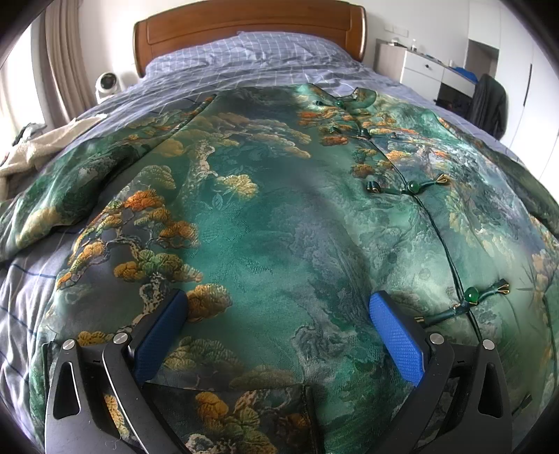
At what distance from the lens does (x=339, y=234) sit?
12.1 cm

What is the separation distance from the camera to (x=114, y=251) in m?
0.105

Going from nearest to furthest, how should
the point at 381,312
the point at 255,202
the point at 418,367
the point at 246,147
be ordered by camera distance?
1. the point at 418,367
2. the point at 381,312
3. the point at 255,202
4. the point at 246,147

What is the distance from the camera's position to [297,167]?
15.6 centimetres

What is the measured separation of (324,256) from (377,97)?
34.9cm

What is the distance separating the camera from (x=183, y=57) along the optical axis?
3.064 feet

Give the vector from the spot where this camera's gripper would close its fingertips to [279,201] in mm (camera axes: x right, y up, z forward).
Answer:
(0, 53, 5)

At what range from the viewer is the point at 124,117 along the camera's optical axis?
316 mm

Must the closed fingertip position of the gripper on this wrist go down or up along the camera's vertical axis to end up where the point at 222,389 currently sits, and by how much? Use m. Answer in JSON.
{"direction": "down", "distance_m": 0.034}

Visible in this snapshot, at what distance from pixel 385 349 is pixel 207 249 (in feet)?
0.350

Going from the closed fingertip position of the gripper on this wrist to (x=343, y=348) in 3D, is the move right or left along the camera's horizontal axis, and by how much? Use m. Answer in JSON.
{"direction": "right", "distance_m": 0.030}

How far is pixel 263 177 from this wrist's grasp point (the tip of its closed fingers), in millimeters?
75

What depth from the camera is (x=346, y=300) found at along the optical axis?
99 millimetres

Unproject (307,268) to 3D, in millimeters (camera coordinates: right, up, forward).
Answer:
(15, -19, 110)

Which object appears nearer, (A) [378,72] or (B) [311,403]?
(B) [311,403]

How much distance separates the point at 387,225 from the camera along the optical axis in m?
0.123

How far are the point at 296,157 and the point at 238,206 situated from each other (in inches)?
2.67

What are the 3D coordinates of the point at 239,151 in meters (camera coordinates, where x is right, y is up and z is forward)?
(-0.033, 0.067, 0.171)

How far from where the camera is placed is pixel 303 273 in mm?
107

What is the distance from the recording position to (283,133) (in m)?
0.197

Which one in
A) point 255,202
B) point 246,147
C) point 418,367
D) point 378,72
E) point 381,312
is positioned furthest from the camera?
point 378,72

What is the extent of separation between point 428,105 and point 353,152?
55.1cm

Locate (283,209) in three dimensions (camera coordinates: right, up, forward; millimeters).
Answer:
(3, 13, 132)

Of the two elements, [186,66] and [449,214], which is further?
[186,66]

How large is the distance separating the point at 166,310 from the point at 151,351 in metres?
0.021

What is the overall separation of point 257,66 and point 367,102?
0.709 metres
